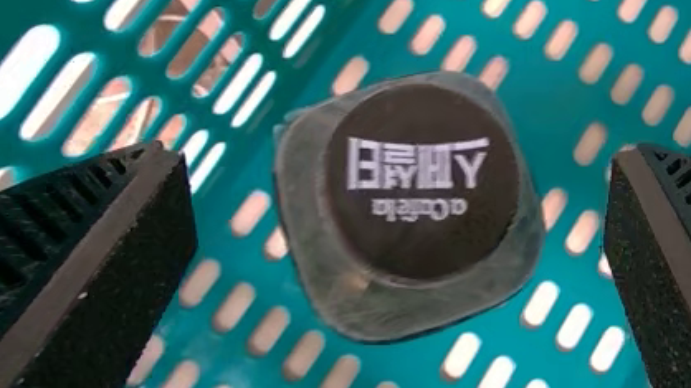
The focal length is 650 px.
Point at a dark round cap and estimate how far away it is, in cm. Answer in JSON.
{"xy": [422, 179], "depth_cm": 12.2}
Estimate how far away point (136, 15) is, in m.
0.17
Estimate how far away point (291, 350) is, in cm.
27.0
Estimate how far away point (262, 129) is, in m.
0.28
